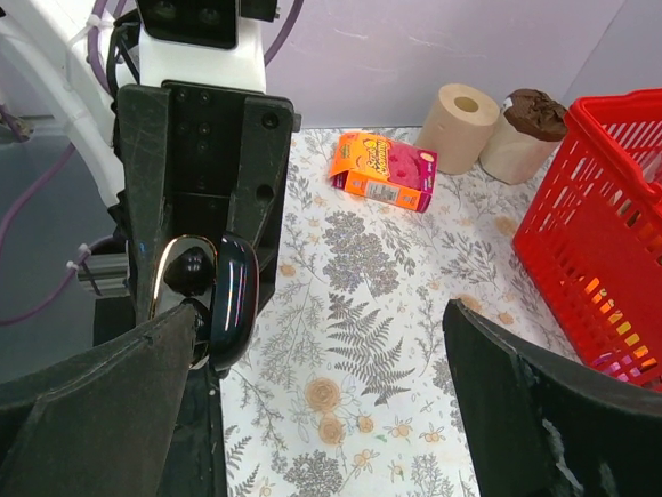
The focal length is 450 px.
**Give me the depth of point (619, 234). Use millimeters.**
about 490 millimeters

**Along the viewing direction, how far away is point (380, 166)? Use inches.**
about 27.5 inches

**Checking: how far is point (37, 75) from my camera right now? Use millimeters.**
about 406 millimeters

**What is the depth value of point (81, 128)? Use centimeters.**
about 42.3 centimeters

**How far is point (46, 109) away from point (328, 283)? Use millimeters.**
about 525 millimeters

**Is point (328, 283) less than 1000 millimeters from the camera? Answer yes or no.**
yes

